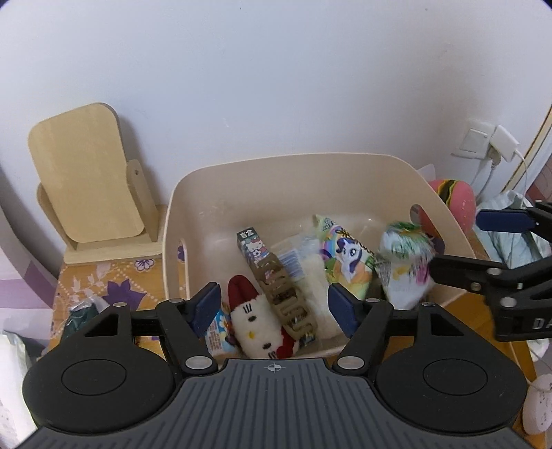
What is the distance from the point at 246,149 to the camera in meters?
0.334

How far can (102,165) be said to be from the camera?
10.51 inches

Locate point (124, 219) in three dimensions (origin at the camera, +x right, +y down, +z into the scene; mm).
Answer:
(-207, -18, 324)

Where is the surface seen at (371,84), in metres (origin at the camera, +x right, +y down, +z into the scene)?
(0.128, -0.188, 0.271)

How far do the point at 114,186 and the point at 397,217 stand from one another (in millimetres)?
393

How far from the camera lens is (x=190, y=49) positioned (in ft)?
0.738

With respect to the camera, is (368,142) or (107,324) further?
(368,142)

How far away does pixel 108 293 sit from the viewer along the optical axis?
303mm

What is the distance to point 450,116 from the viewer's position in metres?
0.297

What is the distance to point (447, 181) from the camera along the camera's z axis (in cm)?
30.2

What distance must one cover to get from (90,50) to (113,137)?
12.5cm

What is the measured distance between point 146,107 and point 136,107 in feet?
0.047

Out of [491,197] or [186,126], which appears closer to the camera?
[186,126]

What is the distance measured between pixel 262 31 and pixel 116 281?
1.213ft

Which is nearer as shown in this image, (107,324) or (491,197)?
(107,324)

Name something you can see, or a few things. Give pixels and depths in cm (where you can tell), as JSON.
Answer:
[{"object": "beige bin", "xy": [241, 180], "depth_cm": 29.3}, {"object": "plush", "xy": [255, 327]}, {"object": "wooden stand", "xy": [86, 180], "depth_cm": 27.3}, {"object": "wall socket", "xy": [479, 141], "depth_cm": 32.3}]

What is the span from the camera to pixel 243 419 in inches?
1.71

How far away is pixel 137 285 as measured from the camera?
31.4 centimetres
